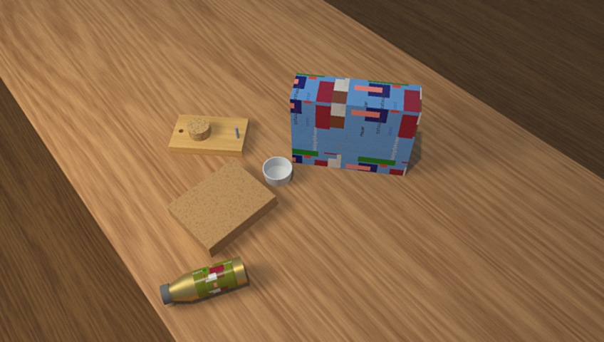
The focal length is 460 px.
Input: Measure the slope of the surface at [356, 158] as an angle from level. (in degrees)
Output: ~90 deg
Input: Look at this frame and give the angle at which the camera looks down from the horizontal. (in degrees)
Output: ~52 deg
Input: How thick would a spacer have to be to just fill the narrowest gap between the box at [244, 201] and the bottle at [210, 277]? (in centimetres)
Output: ~2.6 cm
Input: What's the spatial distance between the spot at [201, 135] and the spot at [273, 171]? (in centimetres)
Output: ~15.7 cm
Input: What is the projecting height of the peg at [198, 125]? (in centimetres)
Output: ~2.2 cm
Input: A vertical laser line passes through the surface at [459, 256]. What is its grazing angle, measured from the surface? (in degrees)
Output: ~90 deg
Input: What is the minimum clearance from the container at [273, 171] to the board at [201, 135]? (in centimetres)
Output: ~5.8 cm
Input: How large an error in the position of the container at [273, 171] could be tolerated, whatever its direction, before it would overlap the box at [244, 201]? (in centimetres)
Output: ~1.8 cm
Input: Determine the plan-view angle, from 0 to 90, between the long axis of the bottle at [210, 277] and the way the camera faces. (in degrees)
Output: ~71 deg
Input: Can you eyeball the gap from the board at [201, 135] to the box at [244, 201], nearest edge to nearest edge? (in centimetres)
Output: ~2.9 cm
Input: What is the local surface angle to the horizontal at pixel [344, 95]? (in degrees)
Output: ~0 deg
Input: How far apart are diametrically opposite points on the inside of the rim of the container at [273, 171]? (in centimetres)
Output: ~5.1 cm
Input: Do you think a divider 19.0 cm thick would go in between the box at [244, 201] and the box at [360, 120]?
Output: no
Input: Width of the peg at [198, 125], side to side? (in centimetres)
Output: ~4.3 cm
